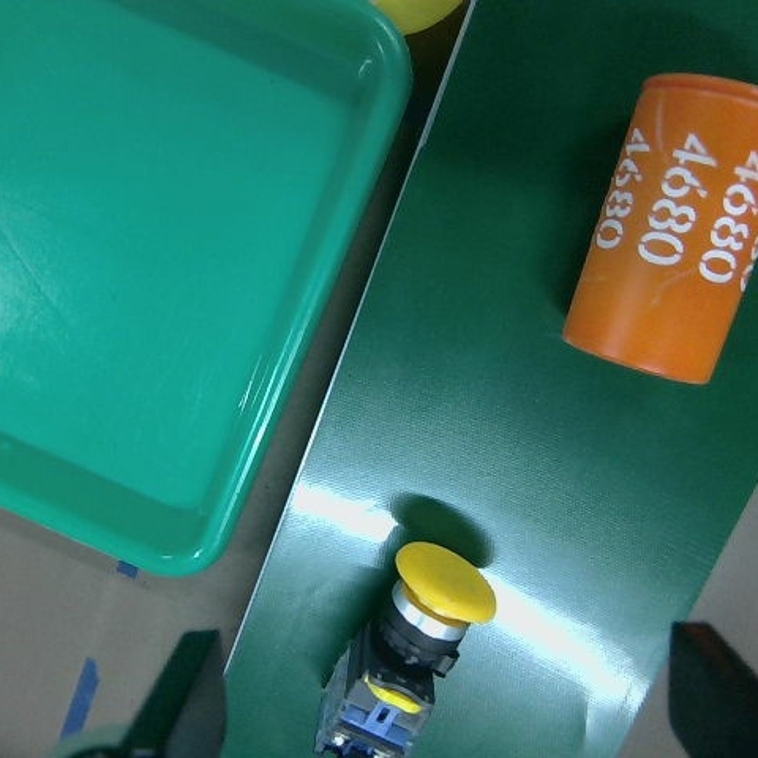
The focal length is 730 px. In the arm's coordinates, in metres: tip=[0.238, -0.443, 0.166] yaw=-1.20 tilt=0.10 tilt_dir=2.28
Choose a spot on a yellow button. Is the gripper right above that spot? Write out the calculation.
Yellow button: at (444, 583)
Spot straight below the gripper: (448, 497)
Error right in the image ~ -0.002 m
Error up in the image ~ -0.026 m
Image right, in the arm's axes = (cos(yaw), sin(yaw)) = (cos(-1.20), sin(-1.20)) = (0.362, -0.932)
Image up, in the arm's axes = (-sin(yaw), cos(yaw)) = (0.932, 0.362)
Move = error right * image right + error up * image up = -0.002 * (0.362, -0.932) + (-0.026) * (0.932, 0.362) = (-0.025, -0.008) m
Target = tip + move = (0.238, -0.443) + (-0.025, -0.008) = (0.213, -0.451) m
Distance to move = sqrt((-0.025)**2 + (-0.008)**2) = 0.026 m
Lined up (within 0.02 m)? 0.026 >= 0.02, so no
